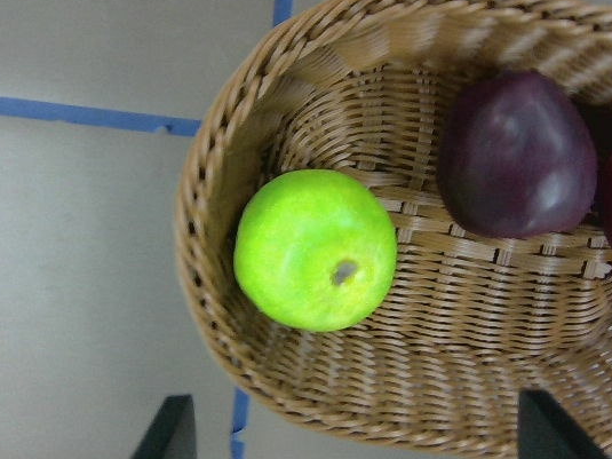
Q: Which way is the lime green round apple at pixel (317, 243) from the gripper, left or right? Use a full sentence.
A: To line up with the lime green round apple at pixel (317, 243), the gripper must shift left.
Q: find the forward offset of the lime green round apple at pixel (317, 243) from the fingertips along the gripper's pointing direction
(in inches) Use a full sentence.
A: Counting only the direction the gripper points, the lime green round apple at pixel (317, 243) is ahead of the jaw tips by 3.6 in.
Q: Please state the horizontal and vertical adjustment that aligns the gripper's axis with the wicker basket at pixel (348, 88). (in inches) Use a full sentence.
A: The in-plane displacement from the gripper axis to the wicker basket at pixel (348, 88) amounts to 0.3 in to the right and 4.3 in up.
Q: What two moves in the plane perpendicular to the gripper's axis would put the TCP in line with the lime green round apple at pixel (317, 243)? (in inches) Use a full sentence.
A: The in-plane displacement from the gripper axis to the lime green round apple at pixel (317, 243) amounts to 0.4 in to the left and 1.3 in up.
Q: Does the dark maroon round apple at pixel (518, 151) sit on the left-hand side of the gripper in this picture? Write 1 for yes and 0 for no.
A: 0
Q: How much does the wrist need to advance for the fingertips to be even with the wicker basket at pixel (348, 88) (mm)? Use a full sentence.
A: The approach-axis offset between the TCP and the wicker basket at pixel (348, 88) is 146 mm.
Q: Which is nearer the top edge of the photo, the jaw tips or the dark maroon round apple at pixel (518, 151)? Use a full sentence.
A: The dark maroon round apple at pixel (518, 151) is nearer the top of the photo than the jaw tips.
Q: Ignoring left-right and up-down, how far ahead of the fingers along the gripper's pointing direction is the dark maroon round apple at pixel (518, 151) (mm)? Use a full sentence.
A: The remaining forward travel before the fingers are even with the dark maroon round apple at pixel (518, 151) is 96 mm.
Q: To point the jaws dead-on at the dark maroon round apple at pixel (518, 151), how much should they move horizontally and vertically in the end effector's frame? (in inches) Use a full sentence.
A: Aligning the claw with the dark maroon round apple at pixel (518, 151) in the gripper's frame takes 3.3 in to the right and 3.0 in up.
